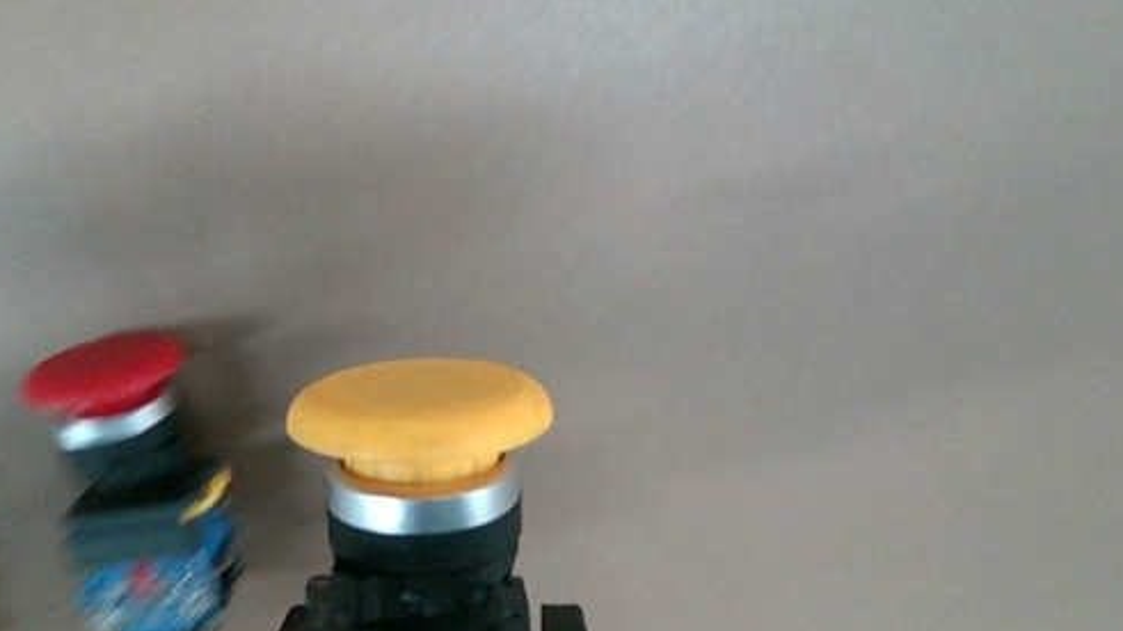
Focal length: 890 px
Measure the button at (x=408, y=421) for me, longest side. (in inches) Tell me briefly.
Maybe 1.5 inches.
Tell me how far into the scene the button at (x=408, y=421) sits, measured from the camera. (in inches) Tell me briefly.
Somewhere near 5.0 inches.
